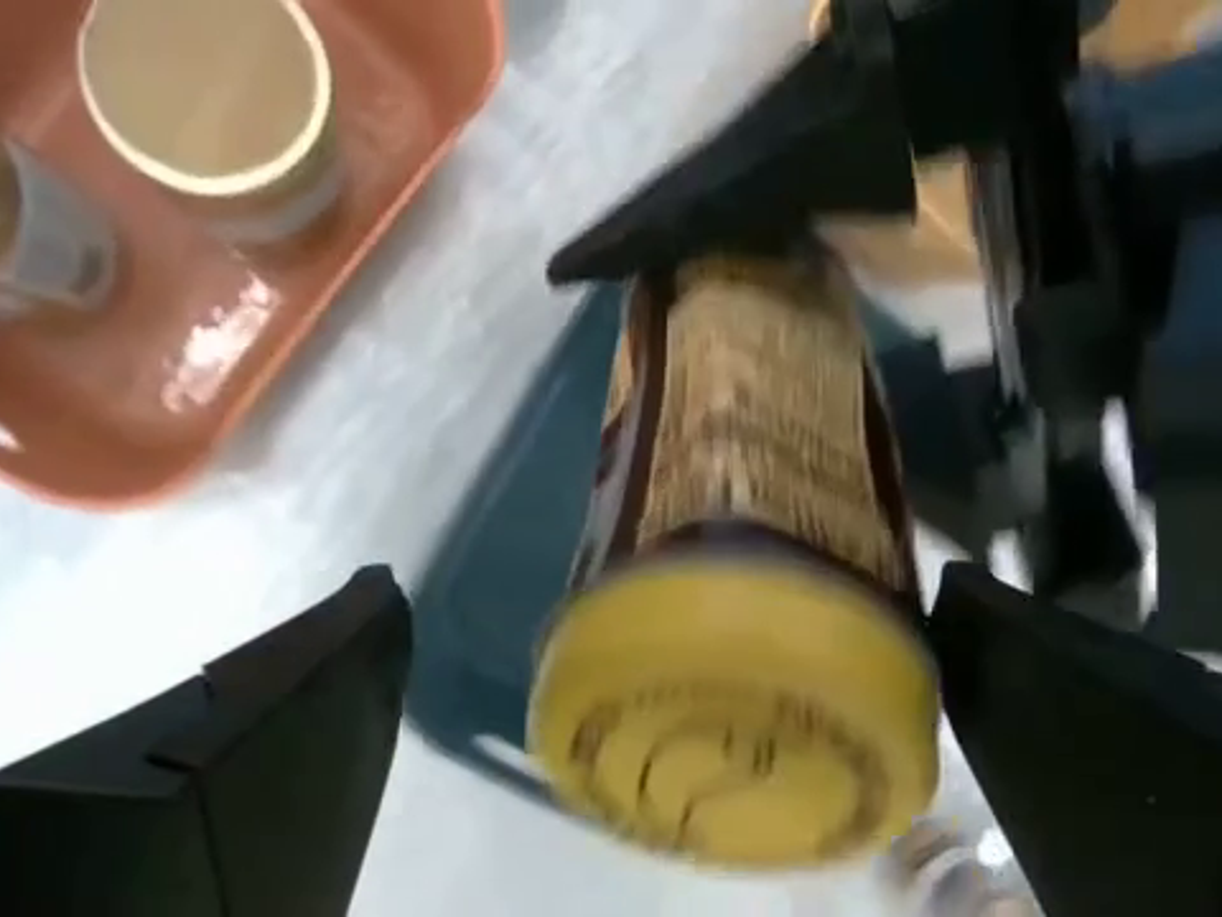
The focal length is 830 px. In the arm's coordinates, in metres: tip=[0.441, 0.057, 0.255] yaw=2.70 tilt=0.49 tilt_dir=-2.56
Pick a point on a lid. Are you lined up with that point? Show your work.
Lid: pixel (739, 717)
Going straight down, the gripper lands at: (669, 610)
Gap right in the picture ~ 0.000 m
Gap up in the picture ~ -0.009 m
Picture right, in the arm's axes = (cos(yaw), sin(yaw)) = (cos(2.70), sin(2.70)) = (-0.904, 0.427)
Picture up, in the arm's axes = (-sin(yaw), cos(yaw)) = (-0.427, -0.904)
Move = gap right * picture right + gap up * picture up = 0.000 * (-0.904, 0.427) + (-0.009) * (-0.427, -0.904) = (0.004, 0.008) m
New position = tip + move = (0.441, 0.057) + (0.004, 0.008) = (0.445, 0.065) m
Length of the move = sqrt(0.004**2 + 0.008**2) = 0.009 m
Lined up (within 0.02 m)? 0.009 < 0.02, so yes
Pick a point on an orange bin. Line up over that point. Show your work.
Orange bin: pixel (154, 419)
Going straight down, the gripper lands at: (669, 610)
Gap right in the picture ~ -0.117 m
Gap up in the picture ~ 0.050 m
Picture right, in the arm's axes = (cos(yaw), sin(yaw)) = (cos(2.70), sin(2.70)) = (-0.904, 0.427)
Picture up, in the arm's axes = (-sin(yaw), cos(yaw)) = (-0.427, -0.904)
Move = gap right * picture right + gap up * picture up = -0.117 * (-0.904, 0.427) + 0.050 * (-0.427, -0.904) = (0.084, -0.095) m
New position = tip + move = (0.441, 0.057) + (0.084, -0.095) = (0.525, -0.038) m
Length of the move = sqrt(0.084**2 + (-0.095)**2) = 0.127 m
Lined up to begin with (within 0.02 m)? 0.127 >= 0.02, so no
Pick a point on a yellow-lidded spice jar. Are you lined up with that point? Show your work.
Yellow-lidded spice jar: pixel (752, 485)
Going straight down, the gripper lands at: (669, 610)
Gap right in the picture ~ 0.006 m
Gap up in the picture ~ 0.016 m
Picture right, in the arm's axes = (cos(yaw), sin(yaw)) = (cos(2.70), sin(2.70)) = (-0.904, 0.427)
Picture up, in the arm's axes = (-sin(yaw), cos(yaw)) = (-0.427, -0.904)
Move = gap right * picture right + gap up * picture up = 0.006 * (-0.904, 0.427) + 0.016 * (-0.427, -0.904) = (-0.012, -0.012) m
New position = tip + move = (0.441, 0.057) + (-0.012, -0.012) = (0.429, 0.045) m
Length of the move = sqrt((-0.012)**2 + (-0.012)**2) = 0.017 m
Lined up (within 0.02 m)? 0.017 < 0.02, so yes
